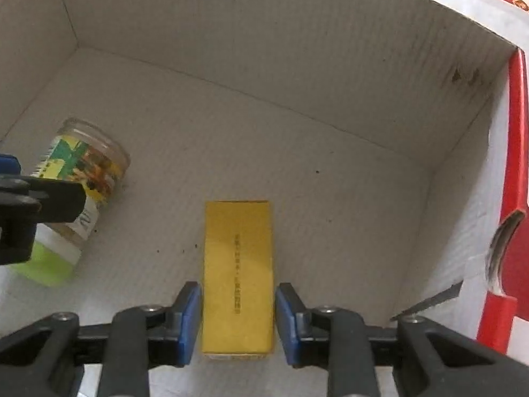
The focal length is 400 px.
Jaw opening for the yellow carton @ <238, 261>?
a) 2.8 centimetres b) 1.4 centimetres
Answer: a
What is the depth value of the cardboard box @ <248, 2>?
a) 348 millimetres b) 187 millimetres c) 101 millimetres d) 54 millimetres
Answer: b
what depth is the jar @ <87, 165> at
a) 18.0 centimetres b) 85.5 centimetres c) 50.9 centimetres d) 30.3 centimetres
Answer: a
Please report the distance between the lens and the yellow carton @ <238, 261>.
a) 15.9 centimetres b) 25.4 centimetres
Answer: a
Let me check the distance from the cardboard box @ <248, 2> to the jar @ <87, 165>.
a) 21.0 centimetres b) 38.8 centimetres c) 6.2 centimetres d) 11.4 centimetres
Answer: d
